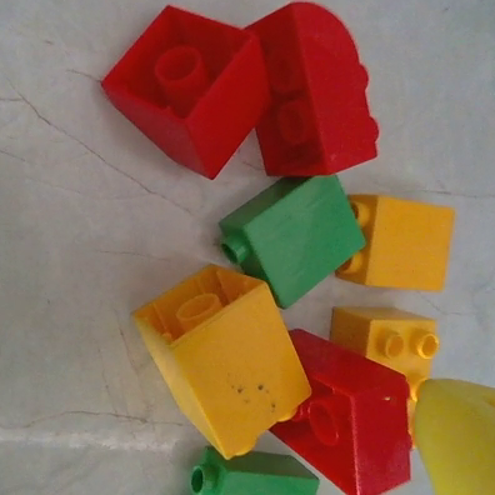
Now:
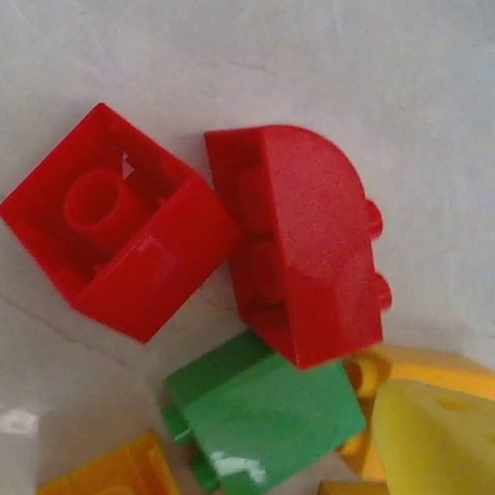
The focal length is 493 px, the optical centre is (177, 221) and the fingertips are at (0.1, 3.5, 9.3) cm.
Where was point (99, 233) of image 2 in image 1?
[184, 86]
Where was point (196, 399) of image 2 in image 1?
[255, 217]
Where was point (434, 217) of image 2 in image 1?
[392, 101]
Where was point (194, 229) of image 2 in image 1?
[249, 81]
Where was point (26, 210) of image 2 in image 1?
[127, 75]
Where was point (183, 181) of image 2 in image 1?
[246, 39]
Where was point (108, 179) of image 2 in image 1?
[186, 50]
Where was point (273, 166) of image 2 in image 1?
[301, 31]
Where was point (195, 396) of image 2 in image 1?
[254, 216]
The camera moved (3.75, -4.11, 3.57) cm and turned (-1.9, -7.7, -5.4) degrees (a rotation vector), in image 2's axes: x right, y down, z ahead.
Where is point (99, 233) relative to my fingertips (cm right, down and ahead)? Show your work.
Match in image 1: (184, 86)
Lens distortion: small
Without the rotation = (184, 86) rotated by (1.9, 7.7, 5.4) degrees = (265, 71)
Parallax in x = 265 - 99 = 166 px
Pixels from centre = 265 - 177 = 88 px
Depth = (focal length * move right - pixels from centre * move ahead) / parallax = (493 * 3.75 - 88 * 3.57) / 166 = (1848.75 - 314.16) / 166 = 1534.59 / 166 = 9.2 cm
Right of the camera = (x - centre x) * depth / focal length = (99 - 177) * 9.2 / 493 = -1.5 cm
Down from the camera = (y - centre y) * depth / focal length = (233 - 221) * 9.2 / 493 = 0.2 cm
From the fingertips = (right, down, depth) - fingertips = (-1.5, 0.2, 9.2) - (0.1, 3.5, 9.3) = (-1.6, -3.3, -0.1) cm
If I closed now, would that point be between the fingertips? no
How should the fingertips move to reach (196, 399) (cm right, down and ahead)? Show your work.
Match in image 1: (255, 217)
Lens distortion: small
Without the rotation = (255, 217) rotated by (1.9, 7.7, 5.4) degrees = (326, 211)
Parallax in y = 211 - 399 = -188 px
Pixels from centre = 211 - 221 = -10 px
Depth = (focal length * move down - pixels from centre * move ahead) / parallax = (493 * (-4.11) - (-10) * 3.57) / (-188) = (-2026.23 - (-35.7)) / (-188) = -1990.53 / (-188) = 10.6 cm
Right of the camera = (x - centre x) * depth / focal length = (196 - 177) * 10.6 / 493 = 0.4 cm
Down from the camera = (y - centre y) * depth / focal length = (399 - 221) * 10.6 / 493 = 3.8 cm
From the fingertips = (right, down, depth) - fingertips = (0.4, 3.8, 10.6) - (0.1, 3.5, 9.3) = (0.3, 0.3, 1.3) cm
If I closed now, would that point be between the fingertips? maybe
